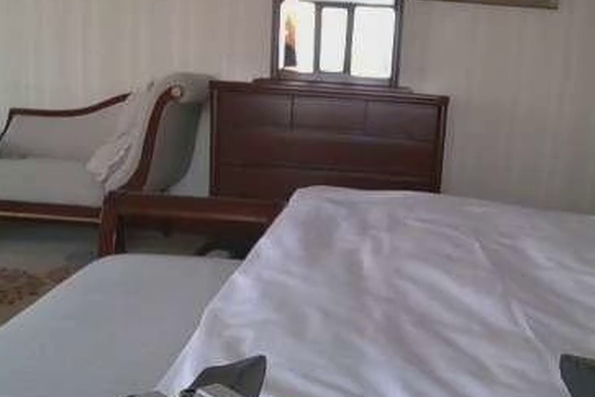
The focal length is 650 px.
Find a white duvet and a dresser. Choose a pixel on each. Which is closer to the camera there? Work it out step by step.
White duvet: at (394, 305), depth ≈ 91.0 cm
Dresser: at (284, 136), depth ≈ 315.9 cm
Compare the depths: 91.0 < 315.9
Closer to the camera: white duvet
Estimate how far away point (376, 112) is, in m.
3.154
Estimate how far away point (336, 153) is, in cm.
318.3
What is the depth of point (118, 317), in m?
1.233
